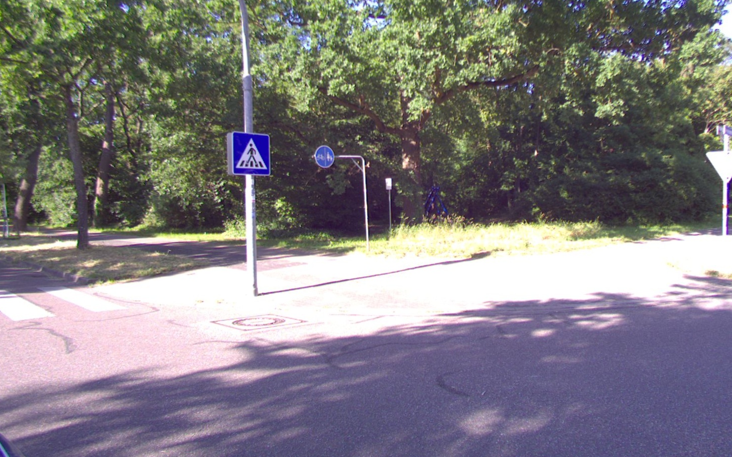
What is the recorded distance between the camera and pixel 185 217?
2932 cm

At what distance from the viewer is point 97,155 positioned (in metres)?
38.1

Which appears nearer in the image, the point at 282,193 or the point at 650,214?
the point at 282,193

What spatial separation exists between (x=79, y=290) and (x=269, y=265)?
4.29 m

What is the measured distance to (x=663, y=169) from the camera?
87.7 ft

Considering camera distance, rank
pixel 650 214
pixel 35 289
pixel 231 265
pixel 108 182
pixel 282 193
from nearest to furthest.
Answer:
1. pixel 35 289
2. pixel 231 265
3. pixel 282 193
4. pixel 650 214
5. pixel 108 182

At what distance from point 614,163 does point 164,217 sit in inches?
1008

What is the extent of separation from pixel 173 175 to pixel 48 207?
22251mm

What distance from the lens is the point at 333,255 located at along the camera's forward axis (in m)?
15.3

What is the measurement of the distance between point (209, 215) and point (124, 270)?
18437 millimetres

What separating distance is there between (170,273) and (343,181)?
344 inches

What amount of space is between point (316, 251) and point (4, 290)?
317 inches

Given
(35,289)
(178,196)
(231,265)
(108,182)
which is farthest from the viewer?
(108,182)

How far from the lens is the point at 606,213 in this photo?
2580 centimetres

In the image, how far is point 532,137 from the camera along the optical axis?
131 ft

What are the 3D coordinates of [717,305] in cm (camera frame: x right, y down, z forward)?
(547, 117, 746)

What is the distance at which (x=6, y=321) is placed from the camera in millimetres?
7327

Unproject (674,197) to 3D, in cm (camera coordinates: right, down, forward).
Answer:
(1620, -159, 2505)

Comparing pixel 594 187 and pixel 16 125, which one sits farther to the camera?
pixel 16 125

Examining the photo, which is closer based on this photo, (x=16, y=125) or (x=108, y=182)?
(x=16, y=125)

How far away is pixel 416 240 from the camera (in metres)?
18.5

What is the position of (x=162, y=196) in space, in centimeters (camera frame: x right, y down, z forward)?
(-1057, -168, 2653)

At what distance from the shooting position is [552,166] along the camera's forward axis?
3180 cm
